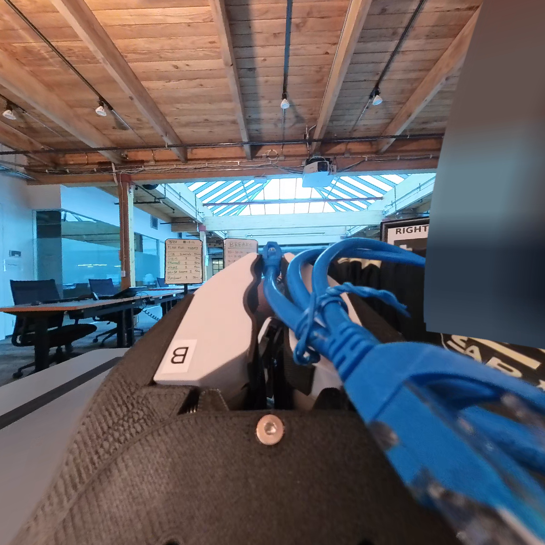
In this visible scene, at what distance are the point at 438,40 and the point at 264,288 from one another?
12.768ft

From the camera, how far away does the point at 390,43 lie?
98.37 inches

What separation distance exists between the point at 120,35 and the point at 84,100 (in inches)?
51.97

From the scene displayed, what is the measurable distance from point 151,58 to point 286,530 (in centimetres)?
380.4

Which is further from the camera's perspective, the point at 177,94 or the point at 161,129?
the point at 161,129

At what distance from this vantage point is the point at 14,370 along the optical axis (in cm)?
250.1

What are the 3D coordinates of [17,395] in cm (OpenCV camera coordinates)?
(-53.6, 25.9, 48.0)

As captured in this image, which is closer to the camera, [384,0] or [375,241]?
[375,241]

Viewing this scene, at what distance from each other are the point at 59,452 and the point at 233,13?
3283 mm

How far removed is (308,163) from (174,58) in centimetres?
225.8

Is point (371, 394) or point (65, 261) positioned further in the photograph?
point (65, 261)

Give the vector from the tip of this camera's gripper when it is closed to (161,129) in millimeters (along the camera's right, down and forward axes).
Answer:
(-1670, -2138, 3286)

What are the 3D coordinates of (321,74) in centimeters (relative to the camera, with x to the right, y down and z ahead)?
(61.0, -248.1, 286.6)

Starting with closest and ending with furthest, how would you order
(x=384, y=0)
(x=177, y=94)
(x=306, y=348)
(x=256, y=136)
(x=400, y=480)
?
(x=400, y=480) → (x=306, y=348) → (x=384, y=0) → (x=177, y=94) → (x=256, y=136)

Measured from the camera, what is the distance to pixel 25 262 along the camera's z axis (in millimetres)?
4383

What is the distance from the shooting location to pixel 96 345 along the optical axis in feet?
10.89

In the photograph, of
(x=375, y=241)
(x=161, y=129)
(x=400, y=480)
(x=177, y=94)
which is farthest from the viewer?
(x=161, y=129)

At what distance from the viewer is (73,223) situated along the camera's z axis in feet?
15.72

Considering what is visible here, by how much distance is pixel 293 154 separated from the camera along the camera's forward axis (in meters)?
4.39

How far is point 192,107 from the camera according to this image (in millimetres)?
3344

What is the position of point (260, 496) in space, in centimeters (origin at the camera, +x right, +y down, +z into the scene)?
(-0.2, 4.0, 4.1)

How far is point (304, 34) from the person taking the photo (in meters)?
2.39

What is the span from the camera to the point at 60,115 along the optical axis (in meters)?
3.11

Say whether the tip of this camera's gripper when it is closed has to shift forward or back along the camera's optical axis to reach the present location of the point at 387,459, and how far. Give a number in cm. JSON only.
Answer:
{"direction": "back", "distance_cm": 9.8}

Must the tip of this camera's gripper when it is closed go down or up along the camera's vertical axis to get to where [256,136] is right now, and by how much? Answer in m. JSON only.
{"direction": "up", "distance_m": 2.396}

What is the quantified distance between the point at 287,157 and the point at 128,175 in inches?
122.39

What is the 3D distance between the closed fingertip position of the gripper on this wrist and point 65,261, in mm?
6103
